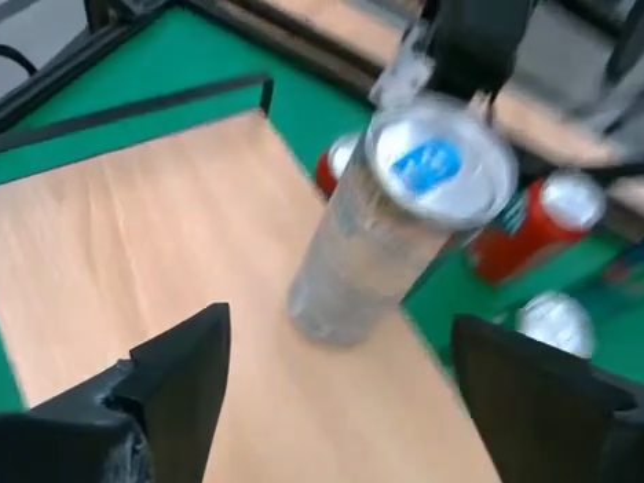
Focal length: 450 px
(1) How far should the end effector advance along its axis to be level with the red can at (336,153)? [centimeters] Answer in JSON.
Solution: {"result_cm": 25.9}
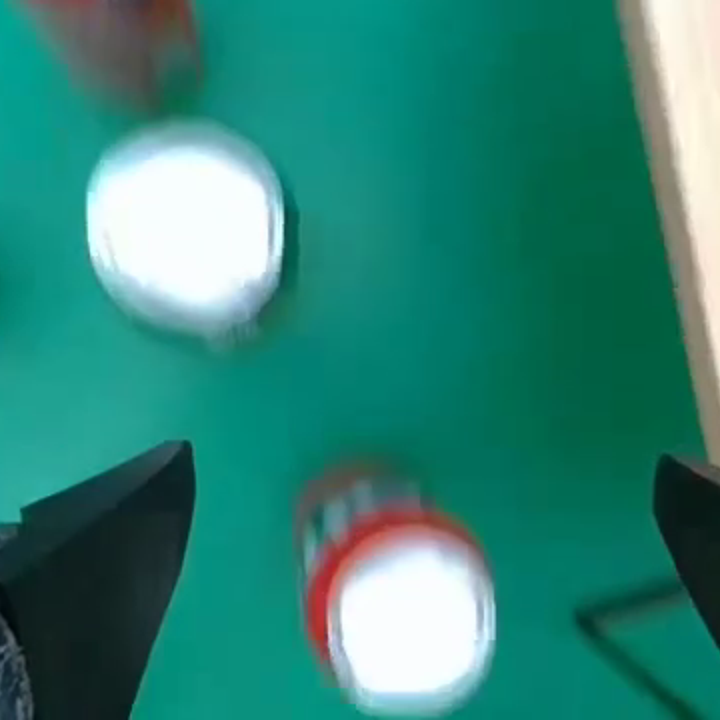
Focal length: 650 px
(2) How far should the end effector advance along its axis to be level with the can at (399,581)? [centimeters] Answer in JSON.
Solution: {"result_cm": 6.2}
